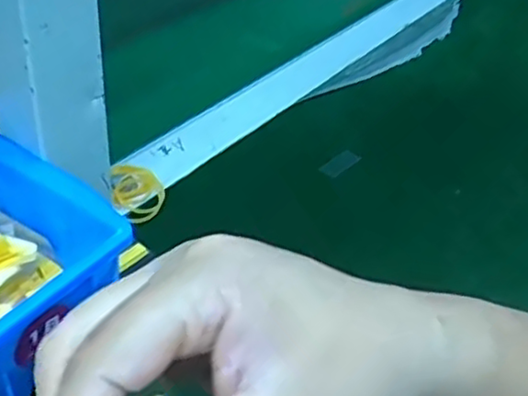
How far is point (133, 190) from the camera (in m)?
0.408
